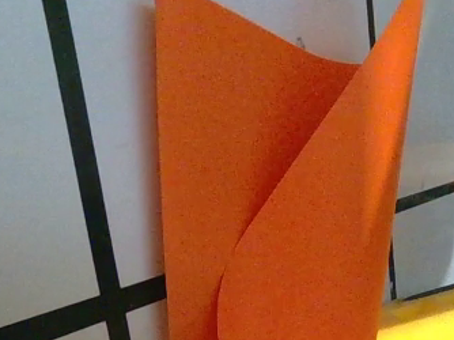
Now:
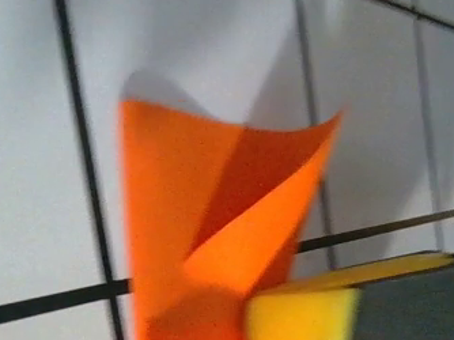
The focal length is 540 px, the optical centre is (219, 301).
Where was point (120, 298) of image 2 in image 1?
[131, 316]
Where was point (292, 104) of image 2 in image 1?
[352, 15]
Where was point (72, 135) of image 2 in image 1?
[45, 28]
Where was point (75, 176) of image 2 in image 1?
[52, 104]
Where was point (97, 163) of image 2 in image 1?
[89, 84]
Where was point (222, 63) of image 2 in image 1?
out of view
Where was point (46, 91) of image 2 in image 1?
out of view
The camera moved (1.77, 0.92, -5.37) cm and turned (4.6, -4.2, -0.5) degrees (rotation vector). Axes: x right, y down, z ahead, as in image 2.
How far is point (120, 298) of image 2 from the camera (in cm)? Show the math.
Match in image 1: (131, 316)
Lens distortion: small
With the camera's turn undone = (131, 316) rotated by (-4.6, 4.2, 0.5) degrees = (171, 359)
Disparity in y = 359 − 298 = 61 px
Pixels from centre = 359 − 301 = 58 px
Depth = (focal length × move down − pixels from centre × move ahead) ÷ disparity = (540 × 0.92 − 58 × (-5.37)) ÷ 61 = (496.8 − (-311.46)) ÷ 61 = 808.26 ÷ 61 = 13.3 cm
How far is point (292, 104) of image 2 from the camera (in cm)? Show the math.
Match in image 1: (352, 15)
Lens distortion: small
With the camera's turn undone = (352, 15) rotated by (-4.6, 4.2, 0.5) degrees = (391, 64)
Disparity in x = 391 − 292 = 99 px
Pixels from centre = 391 − 219 = 172 px
Depth = (focal length × move right − pixels from centre × move ahead) ÷ disparity = (540 × 1.77 − 172 × (-5.37)) ÷ 99 = (955.8 − (-923.64)) ÷ 99 = 1879.44 ÷ 99 = 19.0 cm
